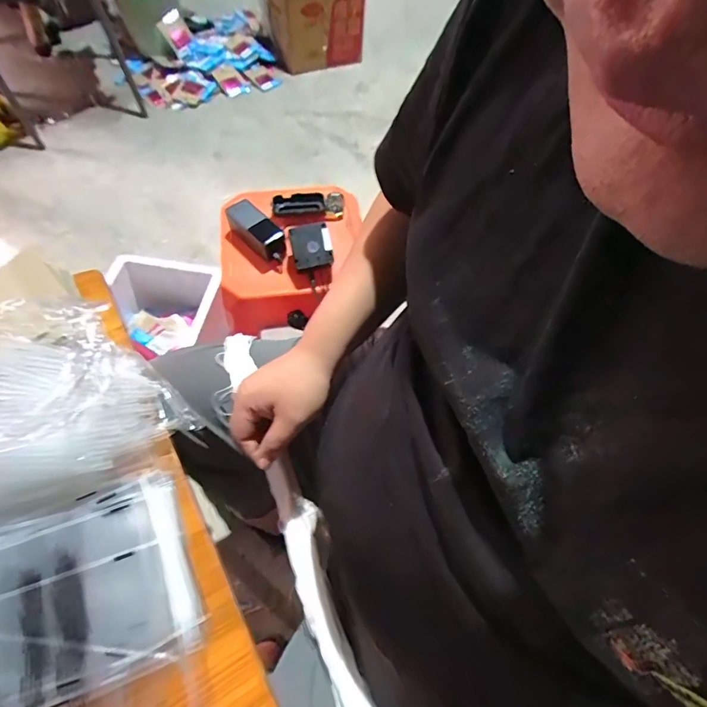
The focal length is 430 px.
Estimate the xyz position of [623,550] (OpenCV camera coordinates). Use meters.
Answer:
(0.121, 0.088, 0.193)

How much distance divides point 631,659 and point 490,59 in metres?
0.316

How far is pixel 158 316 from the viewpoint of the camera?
48.42 inches

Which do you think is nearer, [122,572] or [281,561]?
[122,572]

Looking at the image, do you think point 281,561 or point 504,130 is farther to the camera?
point 281,561

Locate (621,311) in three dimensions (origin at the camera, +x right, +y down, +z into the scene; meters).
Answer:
(0.124, -0.019, 0.199)

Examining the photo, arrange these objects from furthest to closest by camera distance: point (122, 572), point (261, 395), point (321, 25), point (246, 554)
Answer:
point (321, 25) > point (246, 554) > point (261, 395) > point (122, 572)

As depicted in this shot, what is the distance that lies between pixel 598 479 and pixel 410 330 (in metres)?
0.149

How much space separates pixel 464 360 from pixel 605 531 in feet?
0.375

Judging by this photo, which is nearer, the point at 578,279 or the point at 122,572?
the point at 578,279

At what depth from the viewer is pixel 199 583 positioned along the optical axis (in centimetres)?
34.0

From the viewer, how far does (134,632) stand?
0.318 metres

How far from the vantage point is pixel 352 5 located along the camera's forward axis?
1.931 m

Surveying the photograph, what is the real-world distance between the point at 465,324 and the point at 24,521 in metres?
0.376

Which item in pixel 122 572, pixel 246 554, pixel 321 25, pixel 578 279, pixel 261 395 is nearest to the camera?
pixel 578 279

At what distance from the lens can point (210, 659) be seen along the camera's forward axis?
12.41 inches

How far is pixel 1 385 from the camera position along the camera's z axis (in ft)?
1.226

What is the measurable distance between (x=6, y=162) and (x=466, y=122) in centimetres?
218.1

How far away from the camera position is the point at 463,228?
0.276 metres

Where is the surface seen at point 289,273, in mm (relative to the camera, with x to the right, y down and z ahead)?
(-120, -150, 805)

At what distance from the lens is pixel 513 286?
0.253m

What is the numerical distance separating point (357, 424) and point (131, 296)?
3.244 ft

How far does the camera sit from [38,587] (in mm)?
324
